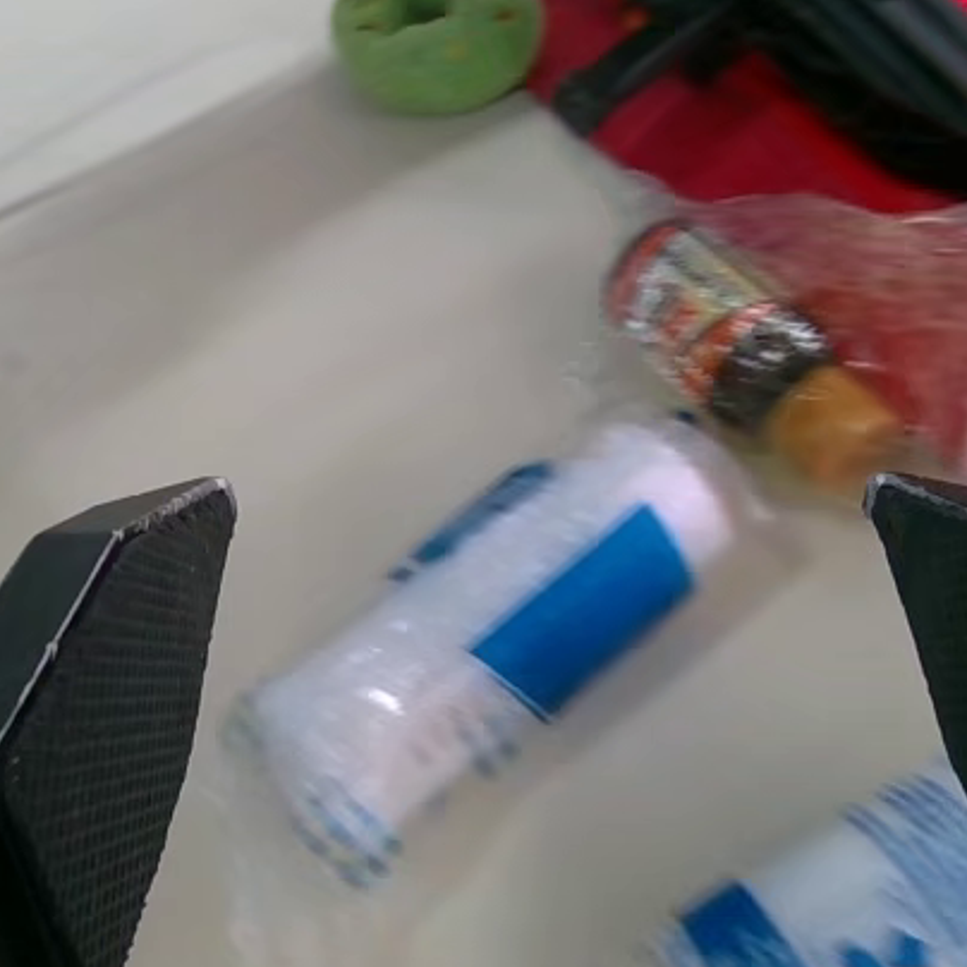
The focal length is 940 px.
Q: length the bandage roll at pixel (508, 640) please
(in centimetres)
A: 10.5 cm
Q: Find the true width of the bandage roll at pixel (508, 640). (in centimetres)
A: 4.2 cm
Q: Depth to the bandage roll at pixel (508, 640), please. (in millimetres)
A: 171 mm
